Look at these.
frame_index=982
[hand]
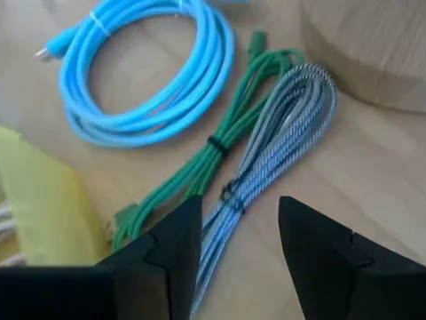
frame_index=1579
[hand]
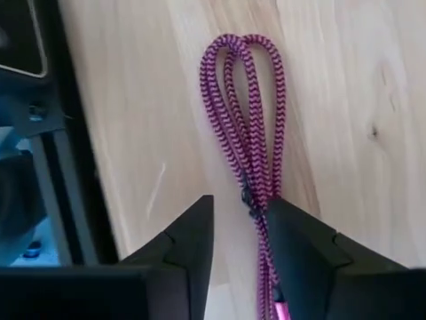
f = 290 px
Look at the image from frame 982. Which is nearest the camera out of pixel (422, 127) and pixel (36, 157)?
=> pixel (422, 127)
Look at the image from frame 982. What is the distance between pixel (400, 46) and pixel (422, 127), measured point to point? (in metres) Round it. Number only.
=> 0.05
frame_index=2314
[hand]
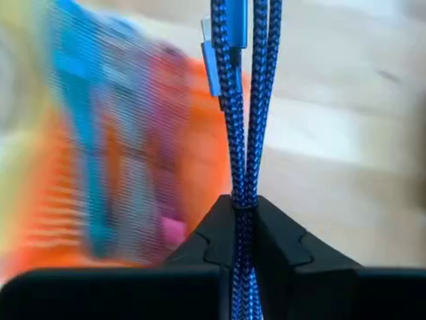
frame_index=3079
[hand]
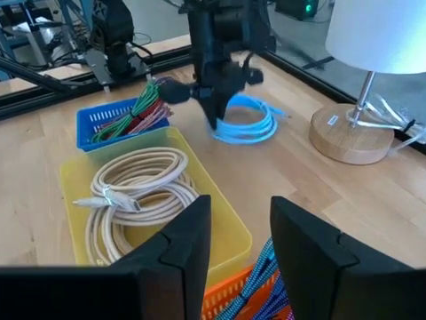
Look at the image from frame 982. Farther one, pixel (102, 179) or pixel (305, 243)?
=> pixel (102, 179)
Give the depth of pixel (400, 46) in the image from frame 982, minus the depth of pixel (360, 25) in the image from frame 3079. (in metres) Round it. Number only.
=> -0.23
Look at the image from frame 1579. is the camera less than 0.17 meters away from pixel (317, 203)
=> yes
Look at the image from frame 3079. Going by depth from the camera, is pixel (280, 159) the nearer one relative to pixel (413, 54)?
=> no
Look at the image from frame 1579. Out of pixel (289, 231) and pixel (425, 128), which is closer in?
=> pixel (289, 231)
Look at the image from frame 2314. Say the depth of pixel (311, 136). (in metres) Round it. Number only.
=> 0.23
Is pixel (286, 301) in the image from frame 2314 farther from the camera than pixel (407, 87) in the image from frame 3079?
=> no
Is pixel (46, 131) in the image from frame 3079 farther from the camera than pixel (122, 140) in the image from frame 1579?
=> yes
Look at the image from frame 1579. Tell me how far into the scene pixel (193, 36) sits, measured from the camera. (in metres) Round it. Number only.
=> 0.13
